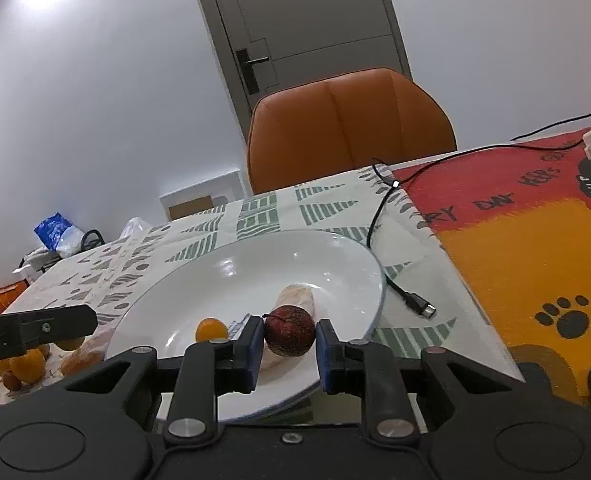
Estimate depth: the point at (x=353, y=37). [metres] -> It's 1.51 m away.
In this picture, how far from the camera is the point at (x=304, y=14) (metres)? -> 1.46 m from the camera.
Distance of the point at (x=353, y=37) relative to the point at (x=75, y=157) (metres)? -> Roughly 1.63 m in a straight line.
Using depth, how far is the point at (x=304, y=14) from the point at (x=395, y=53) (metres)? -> I get 0.49 m.
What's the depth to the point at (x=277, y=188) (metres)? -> Looks like 0.75 m.
